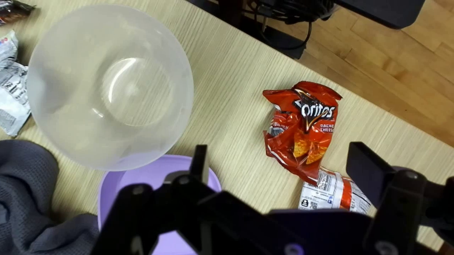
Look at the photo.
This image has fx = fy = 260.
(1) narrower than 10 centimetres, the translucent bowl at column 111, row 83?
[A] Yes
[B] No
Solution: B
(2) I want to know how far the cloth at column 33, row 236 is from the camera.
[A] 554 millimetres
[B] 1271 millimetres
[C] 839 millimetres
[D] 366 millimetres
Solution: D
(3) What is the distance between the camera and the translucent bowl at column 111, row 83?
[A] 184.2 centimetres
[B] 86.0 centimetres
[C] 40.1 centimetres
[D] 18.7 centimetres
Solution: C
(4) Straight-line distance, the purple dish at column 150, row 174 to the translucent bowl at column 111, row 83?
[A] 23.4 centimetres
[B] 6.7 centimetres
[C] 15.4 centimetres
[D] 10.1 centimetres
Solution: C
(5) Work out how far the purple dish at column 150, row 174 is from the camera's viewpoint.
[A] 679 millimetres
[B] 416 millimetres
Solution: B
